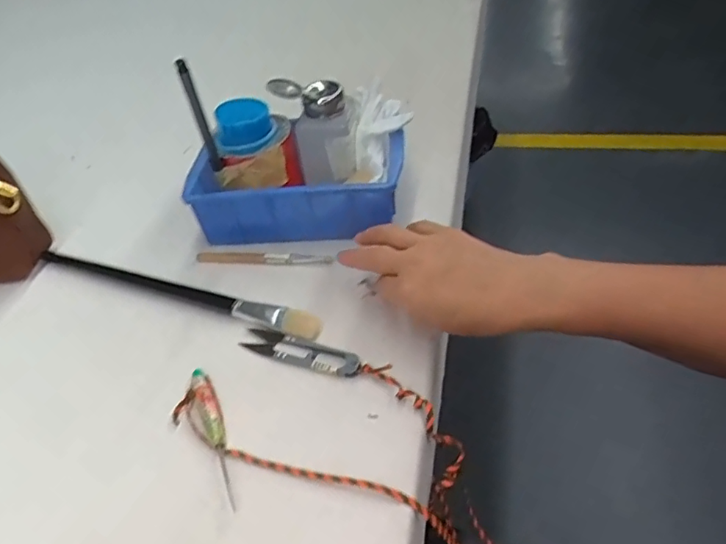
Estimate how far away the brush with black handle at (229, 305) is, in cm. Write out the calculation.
Edges: (46, 251), (320, 334)
Actual size across the view ≈ 25.2 cm
Apparent size = sqrt((320 - 46)^2 + (334 - 251)^2) = 286 px
Focal length ≈ 550 px
Depth = focal length * actual size / apparent size = 550 * 25.2 / 286 = 48.5 cm
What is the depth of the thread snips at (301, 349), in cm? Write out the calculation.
Edges: (241, 343), (356, 375)
Actual size across the view ≈ 9.1 cm
Apparent size = sqrt((356 - 241)^2 + (375 - 343)^2) = 119 px
Depth = focal length * actual size / apparent size = 550 * 9.1 / 119 = 42.1 cm
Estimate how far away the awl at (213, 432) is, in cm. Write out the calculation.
Edges: (204, 372), (232, 509)
Actual size across the view ≈ 9.7 cm
Apparent size = sqrt((232 - 204)^2 + (509 - 372)^2) = 140 px
Depth = focal length * actual size / apparent size = 550 * 9.7 / 140 = 38.1 cm
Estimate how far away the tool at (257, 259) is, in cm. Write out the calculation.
Edges: (196, 257), (334, 261)
Actual size across the view ≈ 12.6 cm
Apparent size = sqrt((334 - 196)^2 + (261 - 257)^2) = 138 px
Depth = focal length * actual size / apparent size = 550 * 12.6 / 138 = 50.2 cm
